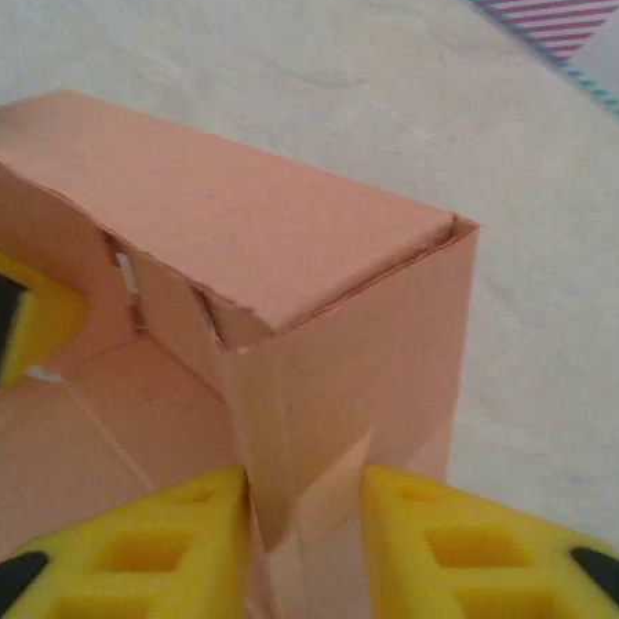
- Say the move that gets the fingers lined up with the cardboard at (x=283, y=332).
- 0.3 centimetres left, 3.6 centimetres up
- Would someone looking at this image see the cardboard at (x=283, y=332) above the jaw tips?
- Yes
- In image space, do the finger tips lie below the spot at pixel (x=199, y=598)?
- No
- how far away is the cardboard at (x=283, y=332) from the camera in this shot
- About 7.1 centimetres
